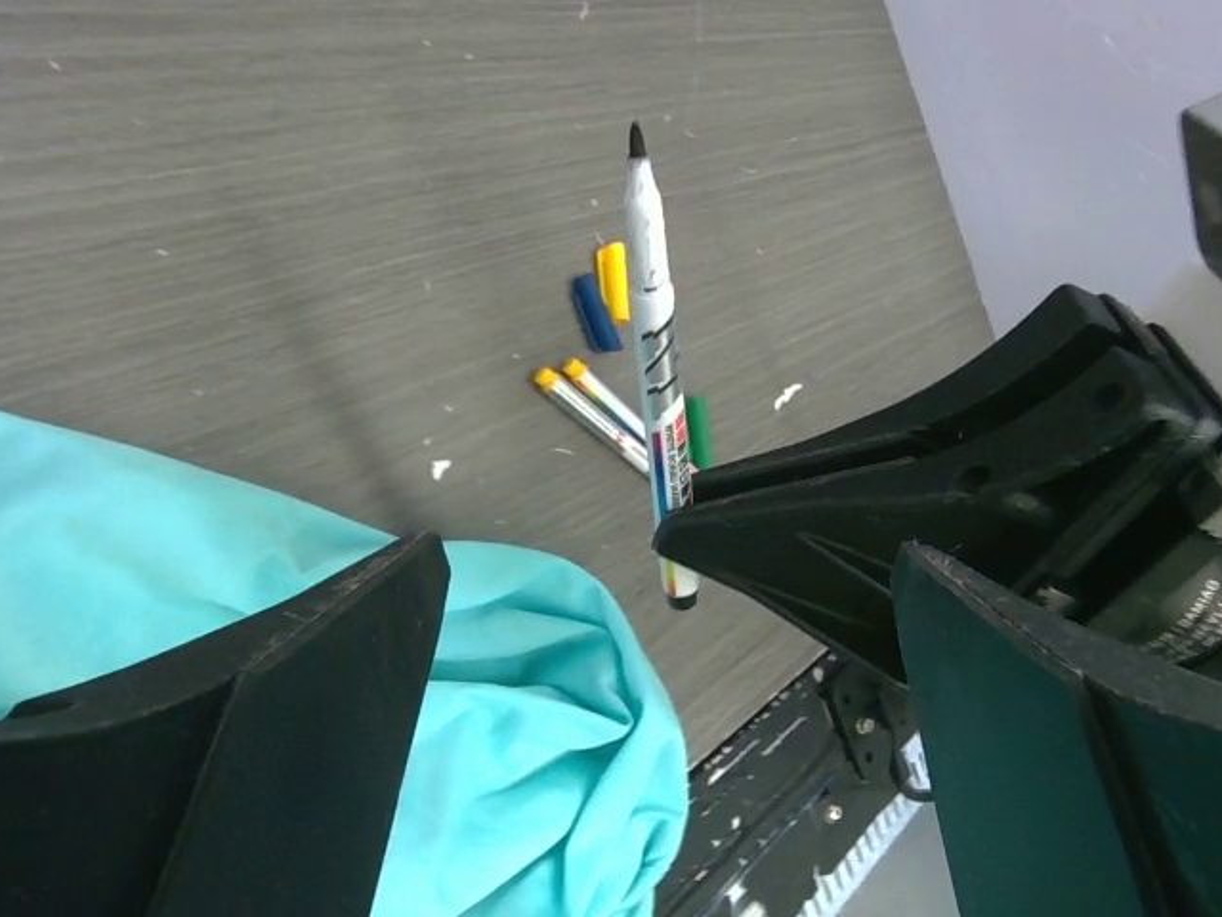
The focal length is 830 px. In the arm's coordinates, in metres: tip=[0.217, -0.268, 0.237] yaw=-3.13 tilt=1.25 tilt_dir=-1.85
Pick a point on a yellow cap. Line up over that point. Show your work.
Yellow cap: at (602, 262)
Going straight down, the gripper lands at: (287, 629)
Gap right in the picture ≈ 0.128 m
Gap up in the picture ≈ 0.194 m
Picture right, in the arm's axes = (cos(yaw), sin(yaw)) = (cos(-3.13), sin(-3.13)) = (-1.000, -0.012)
Picture up, in the arm's axes = (-sin(yaw), cos(yaw)) = (0.012, -1.000)
Move = gap right · picture right + gap up · picture up = 0.128 · (-1.000, -0.012) + 0.194 · (0.012, -1.000) = (-0.126, -0.196) m
New position = tip + move = (0.217, -0.268) + (-0.126, -0.196) = (0.091, -0.464) m
Length of the move = √((-0.126)² + (-0.196)²) = 0.233 m
Already lined up (within 0.02 m)? 0.233 ≥ 0.02, so no
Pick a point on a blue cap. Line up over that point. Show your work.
Blue cap: at (602, 335)
Going straight down, the gripper lands at: (287, 629)
Gap right in the picture ≈ 0.129 m
Gap up in the picture ≈ 0.152 m
Picture right, in the arm's axes = (cos(yaw), sin(yaw)) = (cos(-3.13), sin(-3.13)) = (-1.000, -0.012)
Picture up, in the arm's axes = (-sin(yaw), cos(yaw)) = (0.012, -1.000)
Move = gap right · picture right + gap up · picture up = 0.129 · (-1.000, -0.012) + 0.152 · (0.012, -1.000) = (-0.127, -0.154) m
New position = tip + move = (0.217, -0.268) + (-0.127, -0.154) = (0.090, -0.422) m
Length of the move = √((-0.127)² + (-0.154)²) = 0.200 m
Already lined up (within 0.02 m)? 0.200 ≥ 0.02, so no
